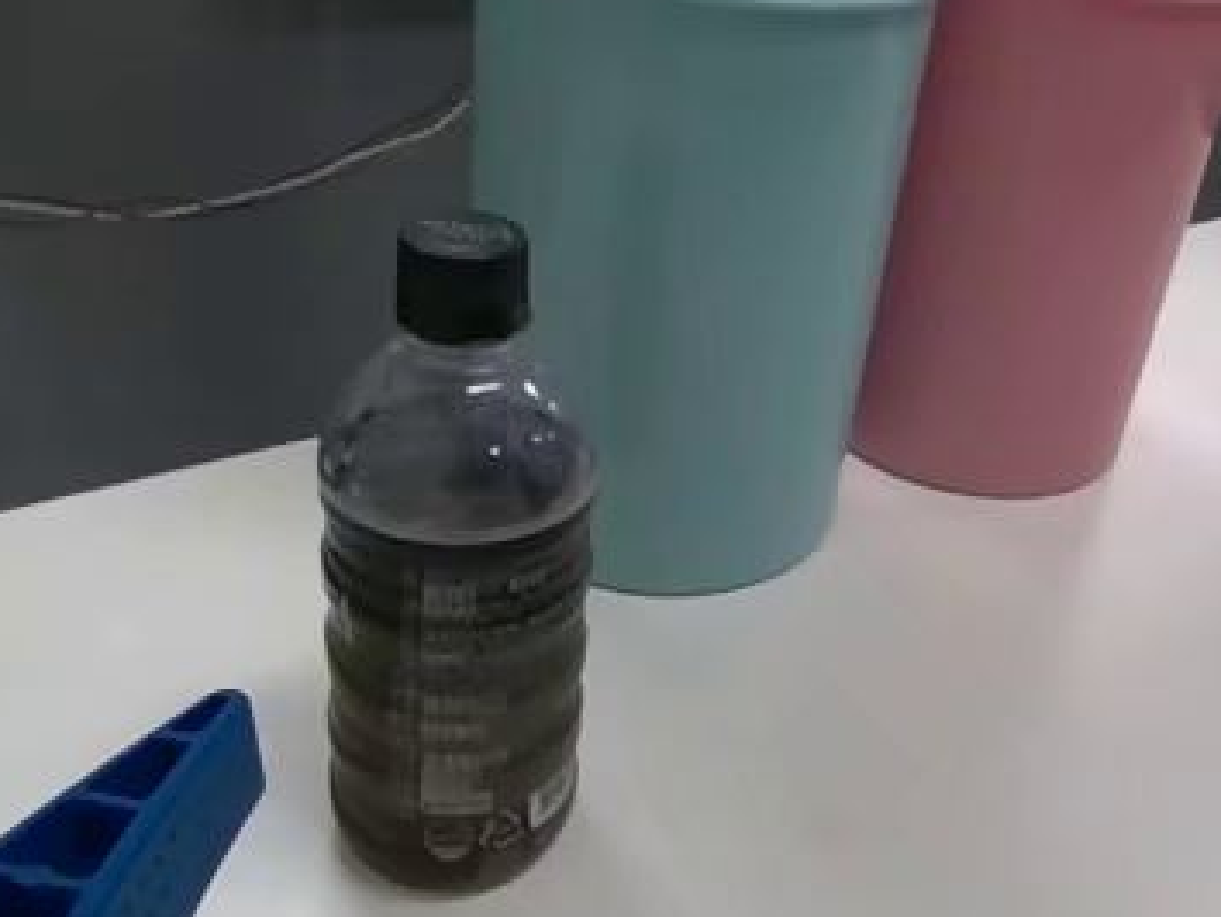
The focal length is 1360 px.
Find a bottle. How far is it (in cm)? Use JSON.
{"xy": [457, 608], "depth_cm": 32.0}
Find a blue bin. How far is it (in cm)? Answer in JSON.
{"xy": [681, 232], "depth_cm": 42.5}
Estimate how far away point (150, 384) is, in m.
2.137
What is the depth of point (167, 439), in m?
2.007
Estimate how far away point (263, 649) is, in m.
0.443
